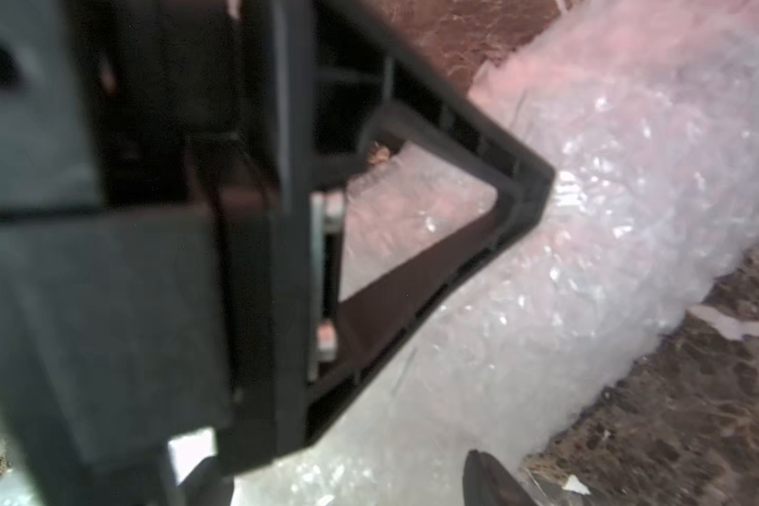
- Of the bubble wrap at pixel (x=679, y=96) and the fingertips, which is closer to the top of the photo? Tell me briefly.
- The bubble wrap at pixel (x=679, y=96) is closer to the top edge than the fingertips.
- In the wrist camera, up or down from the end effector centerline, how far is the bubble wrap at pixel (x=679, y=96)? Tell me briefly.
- Approximately 85 millimetres up.
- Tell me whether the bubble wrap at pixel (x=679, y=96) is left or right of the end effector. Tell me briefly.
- Right for the bubble wrap at pixel (x=679, y=96).
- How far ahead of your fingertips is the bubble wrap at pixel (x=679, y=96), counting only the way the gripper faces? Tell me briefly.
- 33 millimetres from the fingertips.
